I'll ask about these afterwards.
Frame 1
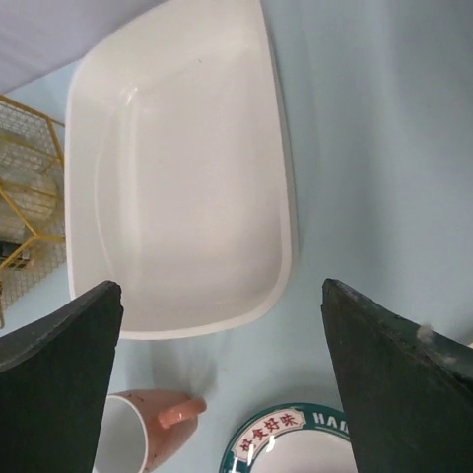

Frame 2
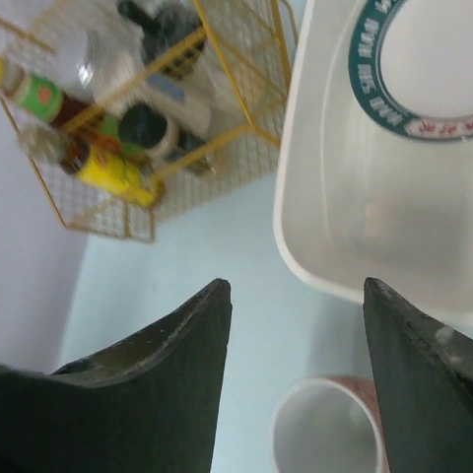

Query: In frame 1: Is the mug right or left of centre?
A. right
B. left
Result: B. left
